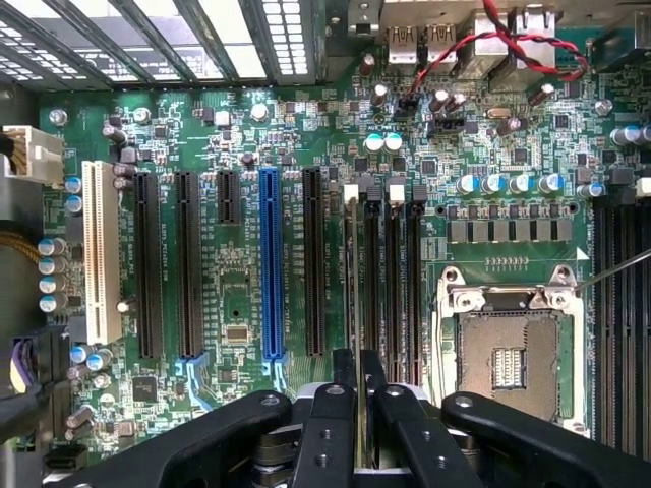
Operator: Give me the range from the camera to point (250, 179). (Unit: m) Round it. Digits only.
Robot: 0.20
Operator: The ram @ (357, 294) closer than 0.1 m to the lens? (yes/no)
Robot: No
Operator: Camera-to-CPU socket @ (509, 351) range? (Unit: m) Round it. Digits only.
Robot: 0.20
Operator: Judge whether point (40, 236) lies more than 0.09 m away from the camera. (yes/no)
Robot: Yes
